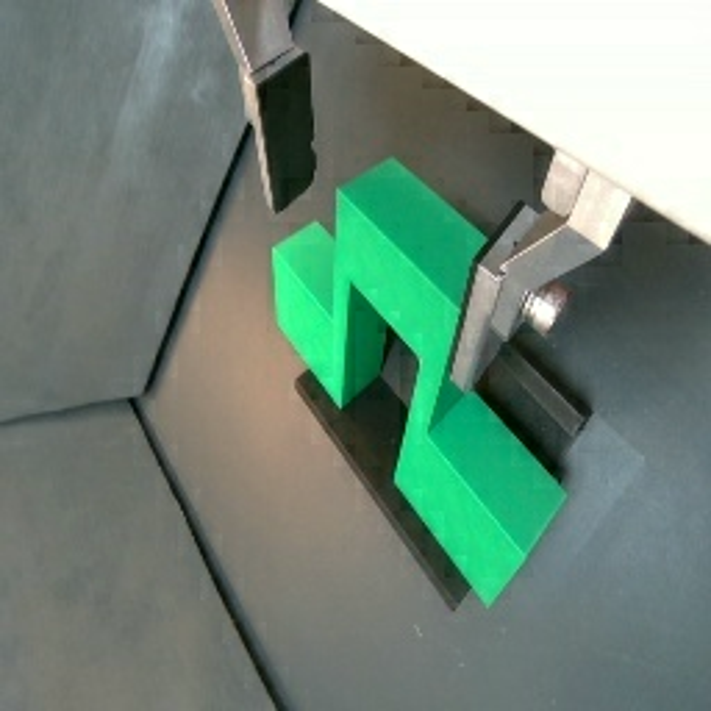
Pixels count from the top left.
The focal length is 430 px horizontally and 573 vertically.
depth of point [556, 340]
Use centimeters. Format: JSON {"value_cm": 20.8}
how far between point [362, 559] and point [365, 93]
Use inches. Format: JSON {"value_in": 8.5}
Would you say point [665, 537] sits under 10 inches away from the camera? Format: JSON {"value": true}
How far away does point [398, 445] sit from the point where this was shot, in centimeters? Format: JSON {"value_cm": 22.9}
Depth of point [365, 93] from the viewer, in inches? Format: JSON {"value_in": 10.7}
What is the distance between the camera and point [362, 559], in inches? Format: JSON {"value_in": 10.3}
